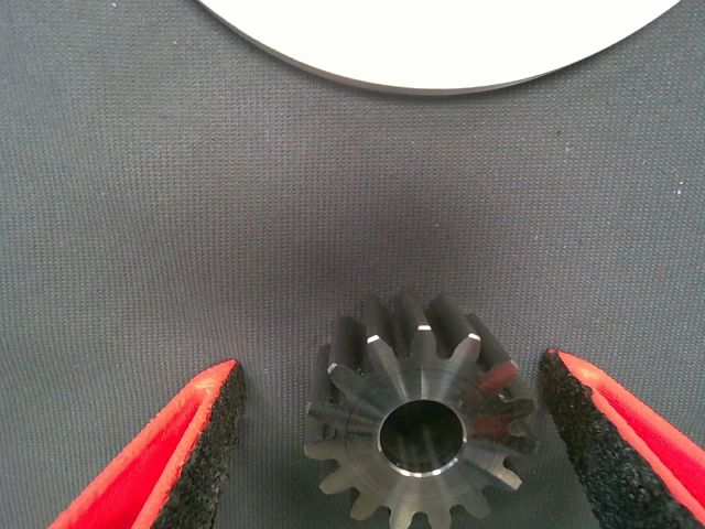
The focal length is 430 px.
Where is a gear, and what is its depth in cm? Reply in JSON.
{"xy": [420, 408], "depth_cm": 8.0}
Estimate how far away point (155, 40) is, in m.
0.08
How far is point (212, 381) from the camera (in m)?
0.09
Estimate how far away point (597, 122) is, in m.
0.09
